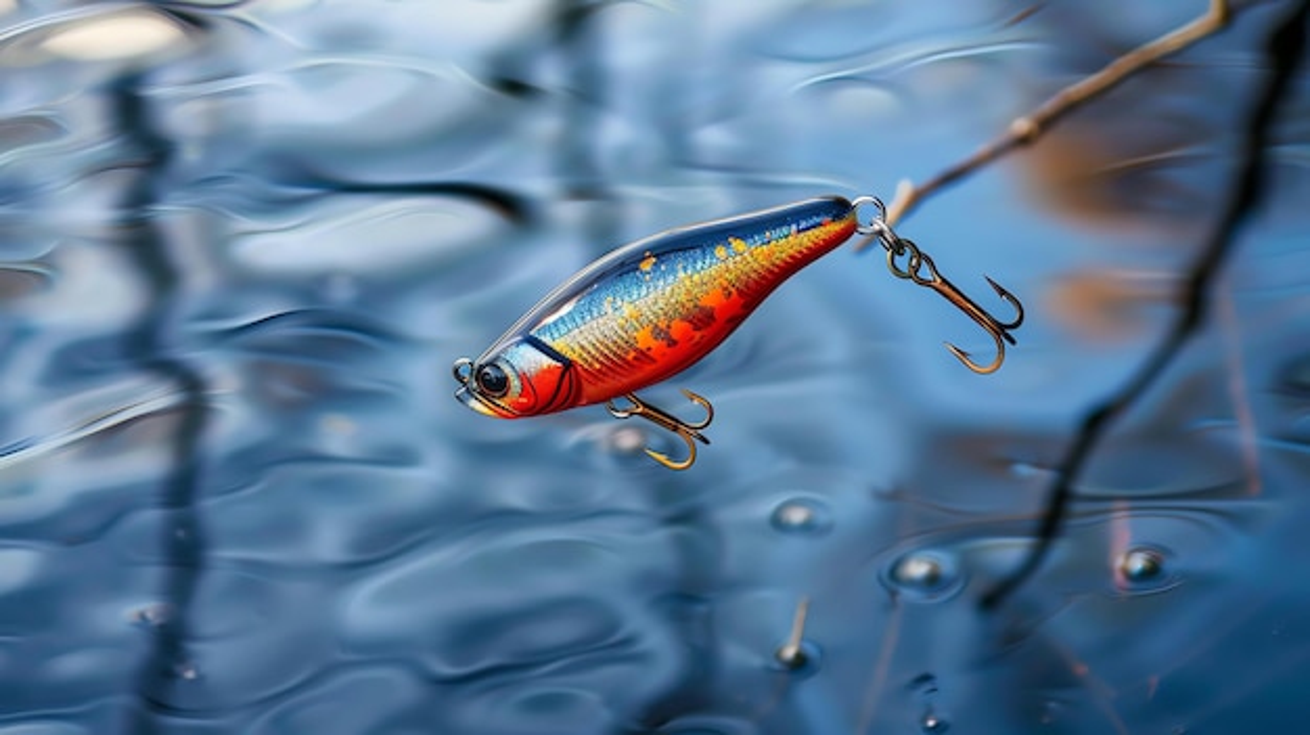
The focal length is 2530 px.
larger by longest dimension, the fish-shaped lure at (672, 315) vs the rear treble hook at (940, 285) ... the fish-shaped lure
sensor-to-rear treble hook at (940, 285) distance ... 0.427m
